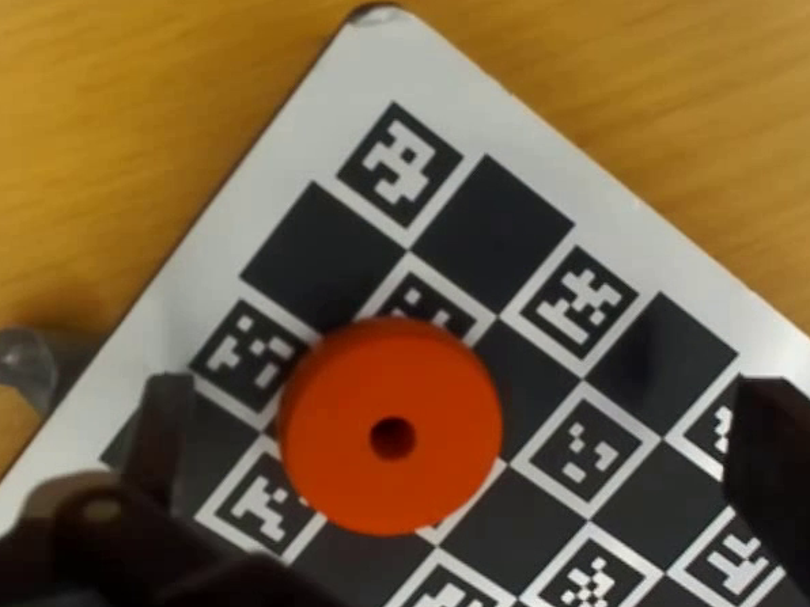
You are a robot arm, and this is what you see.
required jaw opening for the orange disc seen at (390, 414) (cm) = 4
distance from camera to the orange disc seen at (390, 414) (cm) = 16
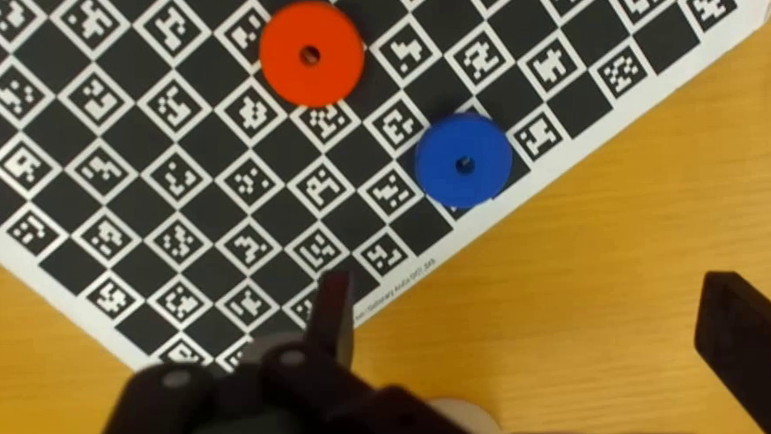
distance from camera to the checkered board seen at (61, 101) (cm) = 24
